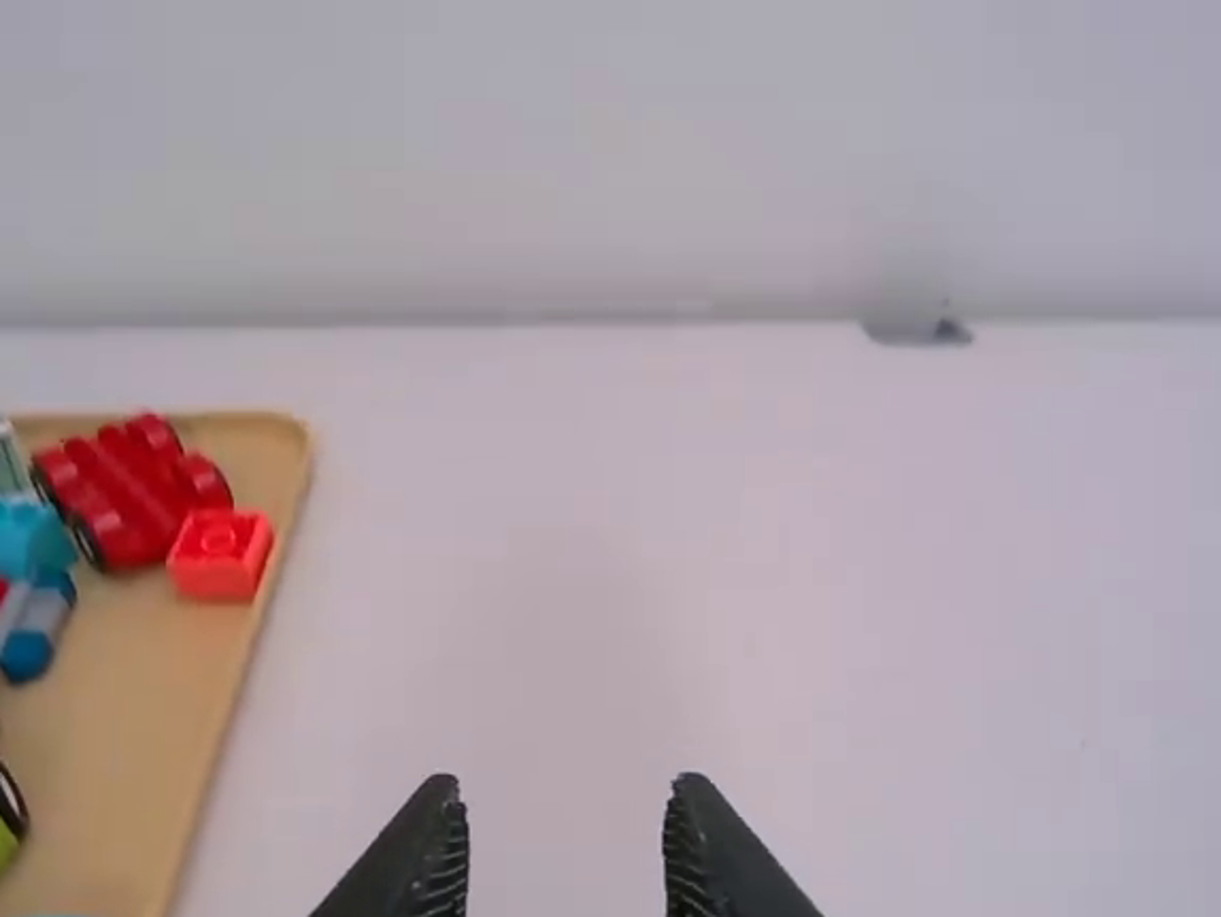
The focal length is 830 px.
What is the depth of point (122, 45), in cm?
44.2
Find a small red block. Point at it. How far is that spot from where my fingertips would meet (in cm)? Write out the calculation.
Where the fingertips would meet: at (562, 820), depth ≈ 9.5 cm
Small red block: at (215, 562), depth ≈ 32.1 cm
Ahead = object depth − fingertip depth = 32.1 − 9.5 = 22.6 cm
Right of the fingertips ≈ -13.3 cm
Down from the fingertips ≈ -1.7 cm
Distance = √(ahead² + right² + down²) = √(22.6² + (-13.3)² + (-1.7)²) = 26.3 cm
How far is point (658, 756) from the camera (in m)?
0.29
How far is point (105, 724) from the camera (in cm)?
29.0
